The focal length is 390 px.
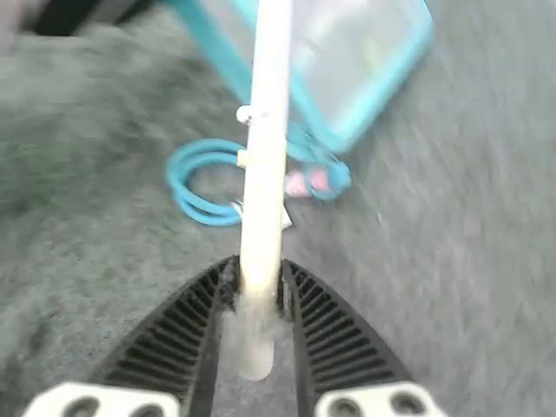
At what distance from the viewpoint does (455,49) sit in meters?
0.324

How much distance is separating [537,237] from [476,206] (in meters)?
0.059

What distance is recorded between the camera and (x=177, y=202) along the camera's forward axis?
248 mm

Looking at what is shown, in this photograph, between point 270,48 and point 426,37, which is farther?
point 426,37

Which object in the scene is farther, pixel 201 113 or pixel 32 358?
pixel 201 113

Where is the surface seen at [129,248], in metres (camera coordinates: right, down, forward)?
(-0.094, 0.024, 0.236)

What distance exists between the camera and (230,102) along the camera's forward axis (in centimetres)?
26.8

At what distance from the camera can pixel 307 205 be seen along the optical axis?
269mm

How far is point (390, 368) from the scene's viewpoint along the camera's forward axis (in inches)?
3.40

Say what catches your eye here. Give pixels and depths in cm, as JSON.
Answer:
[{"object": "white pen", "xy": [265, 131], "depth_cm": 13.9}, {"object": "pink charm", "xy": [312, 181], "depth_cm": 24.0}]

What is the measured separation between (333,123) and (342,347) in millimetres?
185

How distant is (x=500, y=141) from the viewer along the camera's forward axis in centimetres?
31.9

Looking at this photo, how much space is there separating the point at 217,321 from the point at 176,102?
0.630 feet

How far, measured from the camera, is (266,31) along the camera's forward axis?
0.473 feet

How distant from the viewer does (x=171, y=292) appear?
0.237m

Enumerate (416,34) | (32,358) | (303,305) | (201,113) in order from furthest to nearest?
(416,34) → (201,113) → (32,358) → (303,305)

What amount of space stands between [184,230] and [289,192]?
73mm

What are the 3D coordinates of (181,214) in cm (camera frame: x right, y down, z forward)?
(-6.6, 0.3, 24.7)
